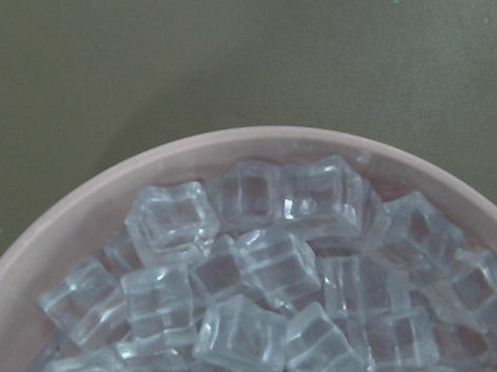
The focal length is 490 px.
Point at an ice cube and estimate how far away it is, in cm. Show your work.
Pixel: (245, 194)
Endpoints: (212, 206), (279, 184)
Apparent size = √((279 - 212)² + (206 - 184)²) = 71 px
Actual size ≈ 2.5 cm
Depth = focal length × actual size / apparent size = 490 × 2.5 / 71 = 17.3 cm
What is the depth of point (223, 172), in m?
0.173
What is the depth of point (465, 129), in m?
0.243
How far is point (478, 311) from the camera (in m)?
0.171
